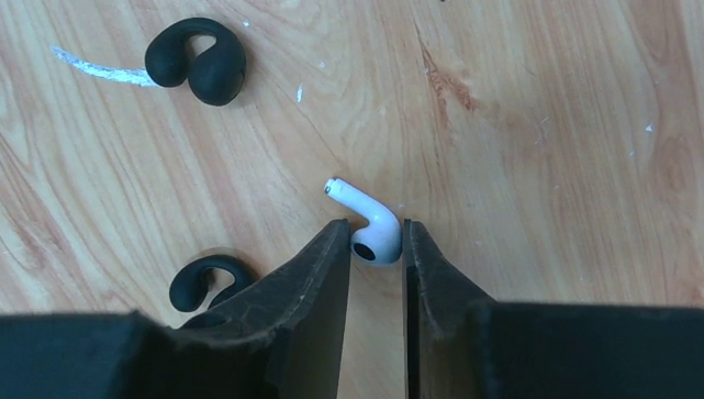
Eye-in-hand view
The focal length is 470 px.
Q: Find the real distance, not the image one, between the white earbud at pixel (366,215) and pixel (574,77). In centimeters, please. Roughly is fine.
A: 8 cm
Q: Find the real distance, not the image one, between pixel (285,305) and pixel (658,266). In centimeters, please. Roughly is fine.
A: 13 cm
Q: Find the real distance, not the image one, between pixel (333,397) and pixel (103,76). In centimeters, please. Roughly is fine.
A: 11 cm
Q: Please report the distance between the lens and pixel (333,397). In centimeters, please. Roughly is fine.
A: 12 cm
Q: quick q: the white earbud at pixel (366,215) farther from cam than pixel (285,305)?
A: Yes
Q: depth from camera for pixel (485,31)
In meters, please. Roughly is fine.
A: 0.13 m
